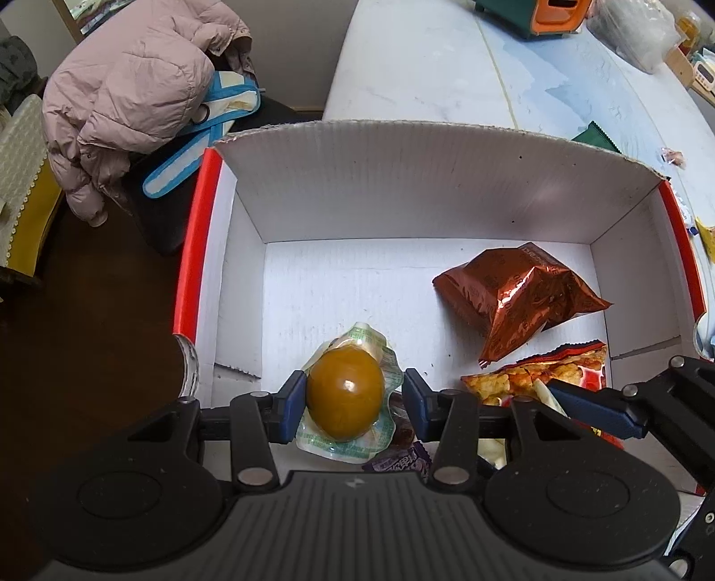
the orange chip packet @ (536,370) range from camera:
6.6 inches
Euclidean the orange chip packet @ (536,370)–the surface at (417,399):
3.9 inches
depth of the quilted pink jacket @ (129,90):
17.5 inches
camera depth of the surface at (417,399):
4.4 inches
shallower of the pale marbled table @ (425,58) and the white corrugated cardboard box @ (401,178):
the white corrugated cardboard box
